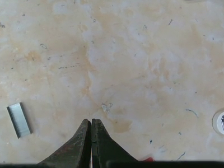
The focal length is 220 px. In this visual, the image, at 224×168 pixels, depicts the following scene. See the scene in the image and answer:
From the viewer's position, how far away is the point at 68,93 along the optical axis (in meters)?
0.217

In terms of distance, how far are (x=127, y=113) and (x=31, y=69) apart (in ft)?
0.350

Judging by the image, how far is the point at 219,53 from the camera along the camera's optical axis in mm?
263

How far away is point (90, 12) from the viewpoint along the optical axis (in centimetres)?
22.6

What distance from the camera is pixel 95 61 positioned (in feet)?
0.738

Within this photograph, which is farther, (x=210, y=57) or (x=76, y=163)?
(x=210, y=57)

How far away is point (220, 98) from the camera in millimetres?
261

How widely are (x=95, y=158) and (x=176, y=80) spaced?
0.186 metres

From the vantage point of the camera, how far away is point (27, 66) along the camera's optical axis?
8.18 inches

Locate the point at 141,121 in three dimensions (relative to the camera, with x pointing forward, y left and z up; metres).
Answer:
(0.235, -0.032, -0.040)

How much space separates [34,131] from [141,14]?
16.4 centimetres

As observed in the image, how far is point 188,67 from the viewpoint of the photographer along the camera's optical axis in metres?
0.252

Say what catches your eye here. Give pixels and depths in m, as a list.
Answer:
- staples (19, 120): 0.203 m

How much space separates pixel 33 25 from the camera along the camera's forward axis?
0.211 meters

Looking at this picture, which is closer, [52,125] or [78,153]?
[78,153]

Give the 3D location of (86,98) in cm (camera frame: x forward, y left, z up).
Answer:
(22.1, 2.6, -1.5)

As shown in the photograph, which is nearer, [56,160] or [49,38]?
[56,160]

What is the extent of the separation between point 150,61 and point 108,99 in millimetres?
61
